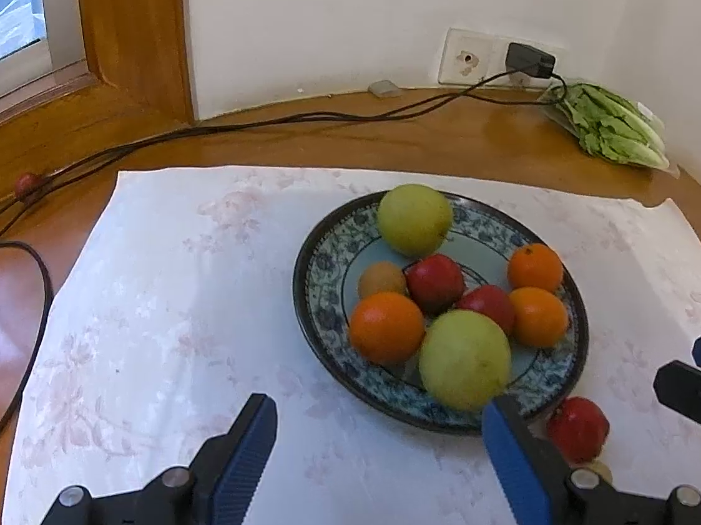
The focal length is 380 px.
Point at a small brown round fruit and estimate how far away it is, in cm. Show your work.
Pixel: (381, 277)
Edges: (358, 281), (403, 277)
Size in pixels = √((403 - 358)² + (281 - 277)²) = 45 px
True size ≈ 2.4 cm
Depth = focal length × true size / size in pixels = 380 × 2.4 / 45 = 20.3 cm
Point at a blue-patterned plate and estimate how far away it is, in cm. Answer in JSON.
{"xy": [343, 245], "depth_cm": 23.4}
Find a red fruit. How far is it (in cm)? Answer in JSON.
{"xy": [578, 426], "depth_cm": 16.0}
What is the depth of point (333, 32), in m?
0.356
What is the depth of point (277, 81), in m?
0.372
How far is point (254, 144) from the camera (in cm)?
33.2
